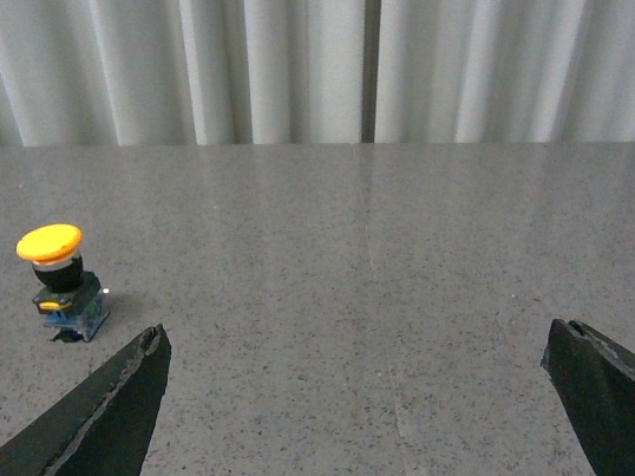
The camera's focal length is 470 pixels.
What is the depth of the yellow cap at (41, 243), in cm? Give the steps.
Real size ≈ 3.7 cm
Endpoints: (18, 243), (78, 243)
Size in pixels = 78 - 18 = 60 px
Depth = focal length · real size / size in pixels = 470 · 3.7 / 60 = 29.0 cm
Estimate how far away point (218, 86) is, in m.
0.68
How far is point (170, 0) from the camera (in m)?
0.64
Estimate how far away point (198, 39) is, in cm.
63.2
